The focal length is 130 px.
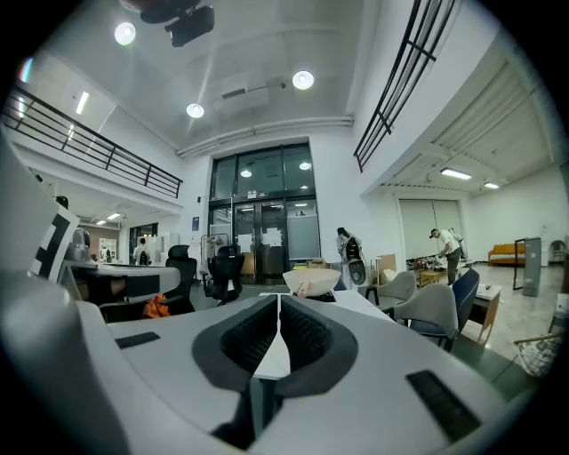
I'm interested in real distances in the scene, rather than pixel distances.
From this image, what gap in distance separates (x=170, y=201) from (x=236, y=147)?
2.806 m

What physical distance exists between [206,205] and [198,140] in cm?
263.2

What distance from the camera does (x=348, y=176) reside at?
3.277 metres

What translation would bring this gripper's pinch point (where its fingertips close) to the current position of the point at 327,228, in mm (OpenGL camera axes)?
(1146, 78, -3134)

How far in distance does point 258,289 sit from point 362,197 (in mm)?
3602

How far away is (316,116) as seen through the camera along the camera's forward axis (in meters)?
3.342

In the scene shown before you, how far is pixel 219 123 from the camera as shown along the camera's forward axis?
3.681 metres

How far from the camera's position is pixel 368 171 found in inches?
102.09

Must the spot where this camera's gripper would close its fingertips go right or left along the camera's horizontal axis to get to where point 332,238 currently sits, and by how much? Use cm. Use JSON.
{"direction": "right", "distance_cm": 126.9}

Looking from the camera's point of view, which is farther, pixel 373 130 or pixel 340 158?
pixel 340 158

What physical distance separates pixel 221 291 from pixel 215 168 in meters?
4.456

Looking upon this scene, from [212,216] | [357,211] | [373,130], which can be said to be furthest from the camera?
[212,216]

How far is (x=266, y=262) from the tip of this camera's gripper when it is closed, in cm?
372.0

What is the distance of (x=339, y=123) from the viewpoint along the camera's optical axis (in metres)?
3.208

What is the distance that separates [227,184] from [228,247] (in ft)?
10.704

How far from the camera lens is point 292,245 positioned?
143.05 inches

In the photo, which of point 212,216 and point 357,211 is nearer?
point 357,211

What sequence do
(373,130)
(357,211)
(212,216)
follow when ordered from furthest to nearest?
(212,216) → (357,211) → (373,130)

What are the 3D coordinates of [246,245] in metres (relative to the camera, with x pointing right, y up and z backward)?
(-1.027, -0.465, -3.842)

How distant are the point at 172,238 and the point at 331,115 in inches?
248.61

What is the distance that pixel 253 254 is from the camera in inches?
148.73

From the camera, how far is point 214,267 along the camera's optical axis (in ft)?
5.388

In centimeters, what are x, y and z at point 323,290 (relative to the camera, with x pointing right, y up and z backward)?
(18.8, -27.4, -56.7)

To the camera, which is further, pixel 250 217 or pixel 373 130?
pixel 250 217

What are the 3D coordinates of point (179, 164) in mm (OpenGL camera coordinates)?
(-3783, 2403, -3962)

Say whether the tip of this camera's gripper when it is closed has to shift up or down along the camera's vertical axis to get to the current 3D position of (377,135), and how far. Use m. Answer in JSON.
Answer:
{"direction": "up", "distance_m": 2.035}

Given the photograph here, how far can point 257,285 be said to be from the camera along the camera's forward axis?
3.603 metres
